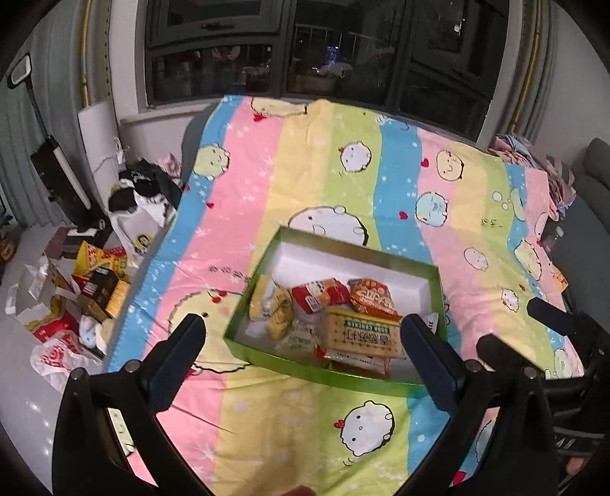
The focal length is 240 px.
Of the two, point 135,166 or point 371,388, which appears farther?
point 135,166

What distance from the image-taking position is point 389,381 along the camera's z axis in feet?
0.681

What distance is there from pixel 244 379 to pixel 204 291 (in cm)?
14.7

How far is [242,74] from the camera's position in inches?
33.04

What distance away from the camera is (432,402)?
24.4 cm

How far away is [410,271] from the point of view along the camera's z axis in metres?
0.357

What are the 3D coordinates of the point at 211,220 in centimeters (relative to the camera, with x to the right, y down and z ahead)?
(-18.8, -5.7, 43.8)

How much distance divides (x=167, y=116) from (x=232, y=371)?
3.539 ft

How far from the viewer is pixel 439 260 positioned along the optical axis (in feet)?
1.469

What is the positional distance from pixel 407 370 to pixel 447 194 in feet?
1.550

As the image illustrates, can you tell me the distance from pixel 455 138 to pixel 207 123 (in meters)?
1.326

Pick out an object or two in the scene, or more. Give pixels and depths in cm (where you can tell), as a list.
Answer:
- orange bag (372, 296): 30.6 cm
- red pack (318, 294): 34.8 cm
- green open box (336, 376): 22.3 cm
- black bag (141, 187): 42.0 cm
- soda cracker pack (360, 336): 25.3 cm
- vacuum (57, 176)

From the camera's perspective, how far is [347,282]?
0.388 meters

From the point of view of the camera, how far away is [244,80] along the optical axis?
862 mm

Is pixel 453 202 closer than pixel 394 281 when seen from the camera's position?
No

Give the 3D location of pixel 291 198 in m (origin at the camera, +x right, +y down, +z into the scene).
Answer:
(-0.032, -0.112, 0.506)

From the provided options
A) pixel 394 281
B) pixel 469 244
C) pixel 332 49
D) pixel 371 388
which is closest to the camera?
pixel 371 388

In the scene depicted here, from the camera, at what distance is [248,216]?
0.470 meters
